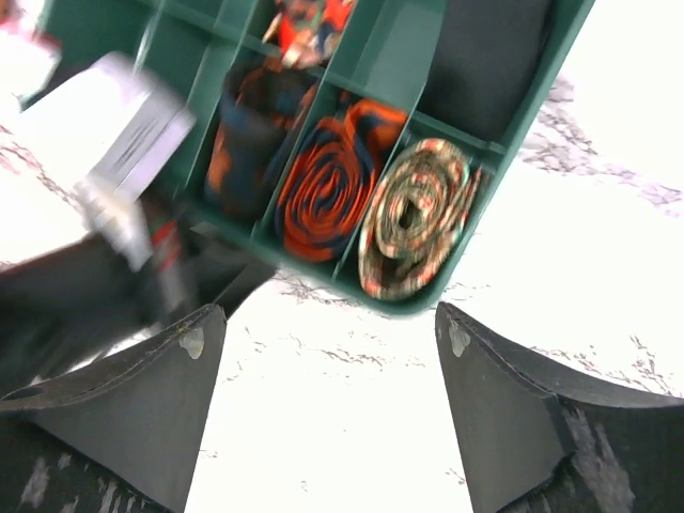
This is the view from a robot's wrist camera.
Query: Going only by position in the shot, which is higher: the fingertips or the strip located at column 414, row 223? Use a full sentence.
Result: In the shot, the strip located at column 414, row 223 appears higher than the fingertips.
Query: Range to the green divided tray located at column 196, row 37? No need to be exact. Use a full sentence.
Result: From the lens, the green divided tray located at column 196, row 37 is about 33cm away.
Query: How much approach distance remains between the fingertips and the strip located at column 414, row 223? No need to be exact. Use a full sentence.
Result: Ignoring sideways offset, the strip located at column 414, row 223 is ahead of the fingertips along the tool axis by 10cm.
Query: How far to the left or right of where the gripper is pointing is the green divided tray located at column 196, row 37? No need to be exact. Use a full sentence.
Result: In the left-right direction, the green divided tray located at column 196, row 37 is displaced from the claw by 11cm left.
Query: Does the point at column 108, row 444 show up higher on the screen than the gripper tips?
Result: No.
